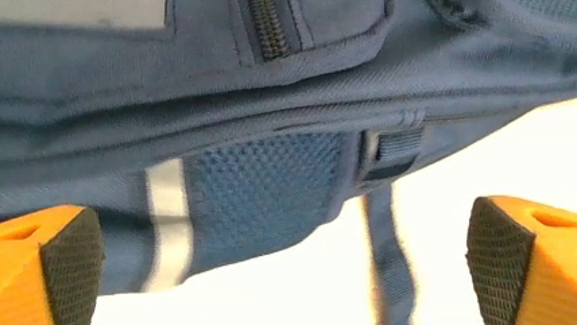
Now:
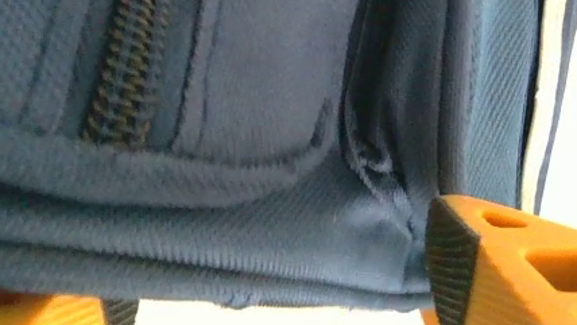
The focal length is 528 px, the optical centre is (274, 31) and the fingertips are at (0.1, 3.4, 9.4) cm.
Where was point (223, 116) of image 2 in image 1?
[320, 27]
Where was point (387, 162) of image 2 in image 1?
[466, 9]
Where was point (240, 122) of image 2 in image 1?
[331, 25]
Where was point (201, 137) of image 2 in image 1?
[313, 39]
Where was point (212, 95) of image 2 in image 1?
[310, 21]
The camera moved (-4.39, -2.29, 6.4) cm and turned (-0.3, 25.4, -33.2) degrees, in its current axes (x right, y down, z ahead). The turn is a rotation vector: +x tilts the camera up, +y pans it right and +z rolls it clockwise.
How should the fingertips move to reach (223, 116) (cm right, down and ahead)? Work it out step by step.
Same point in image 1: (320, 27)
Lens distortion: small
Corrected for the turn = (320, 27) rotated by (0.3, -25.4, 33.2) degrees = (87, -18)
Disparity in x = 87 - 223 = -136 px
Pixels from centre = 87 - 274 = -187 px
Depth = (focal length × move right - pixels from centre × move ahead) / disparity = (528 × (-4.39) - (-187) × 6.4) / (-136) = (-2317.92 - (-1196.8)) / (-136) = -1121.12 / (-136) = 8.2 cm
Right of the camera = (x - centre x) × depth / focal length = (223 - 274) × 8.2 / 528 = -0.8 cm
Down from the camera = (y - centre y) × depth / focal length = (116 - 31) × 8.2 / 528 = 1.3 cm
Offset = (right, down, depth) - fingertips = (-0.8, 1.3, 8.2) - (0.1, 3.4, 9.4) = (-0.9, -2.1, -1.2) cm
Between the fingers? no
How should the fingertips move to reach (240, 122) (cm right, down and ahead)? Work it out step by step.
Same point in image 1: (331, 25)
Lens distortion: small
Corrected for the turn = (331, 25) rotated by (0.3, -25.4, 33.2) degrees = (98, -13)
Disparity in x = 98 - 240 = -142 px
Pixels from centre = 98 - 274 = -176 px
Depth = (focal length × move right - pixels from centre × move ahead) / disparity = (528 × (-4.39) - (-176) × 6.4) / (-142) = (-2317.92 - (-1126.4)) / (-142) = -1191.52 / (-142) = 8.4 cm
Right of the camera = (x - centre x) × depth / focal length = (240 - 274) × 8.4 / 528 = -0.5 cm
Down from the camera = (y - centre y) × depth / focal length = (122 - 31) × 8.4 / 528 = 1.4 cm
Offset = (right, down, depth) - fingertips = (-0.5, 1.4, 8.4) - (0.1, 3.4, 9.4) = (-0.6, -2.0, -1.0) cm
Between the fingers? no
